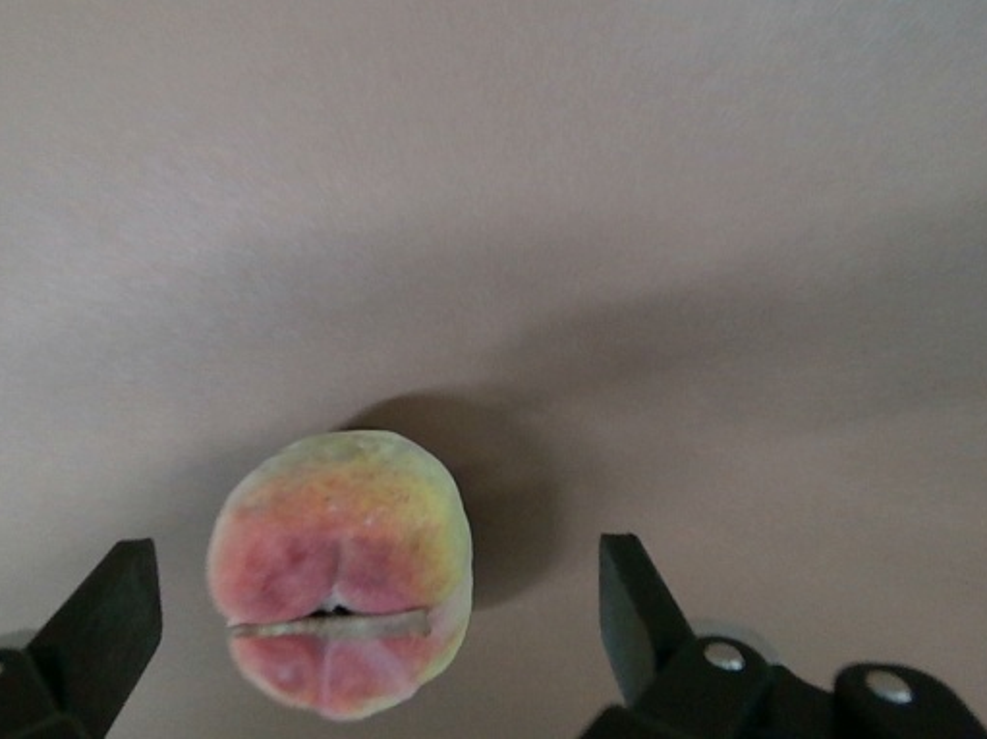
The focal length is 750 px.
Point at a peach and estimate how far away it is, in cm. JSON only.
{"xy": [338, 574], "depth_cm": 19.3}
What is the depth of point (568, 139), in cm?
21.4
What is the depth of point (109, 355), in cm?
26.2
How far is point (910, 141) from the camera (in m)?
0.194
